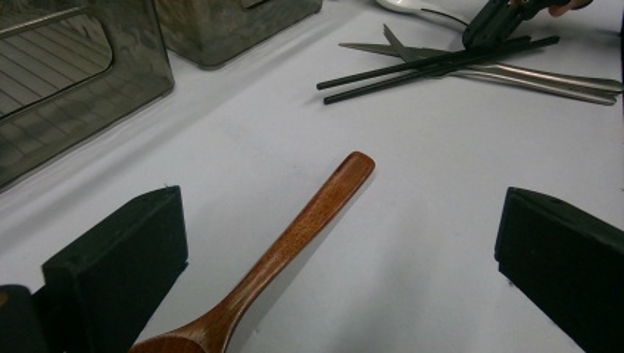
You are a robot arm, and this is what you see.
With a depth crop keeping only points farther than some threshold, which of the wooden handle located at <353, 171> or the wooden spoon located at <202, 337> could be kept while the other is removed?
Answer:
The wooden handle
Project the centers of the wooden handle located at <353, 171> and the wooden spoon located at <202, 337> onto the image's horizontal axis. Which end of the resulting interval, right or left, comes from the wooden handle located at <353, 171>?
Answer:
Right
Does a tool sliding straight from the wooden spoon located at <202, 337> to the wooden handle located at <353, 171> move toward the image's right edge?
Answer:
Yes
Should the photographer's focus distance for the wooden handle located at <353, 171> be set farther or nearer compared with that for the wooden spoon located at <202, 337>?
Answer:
Farther
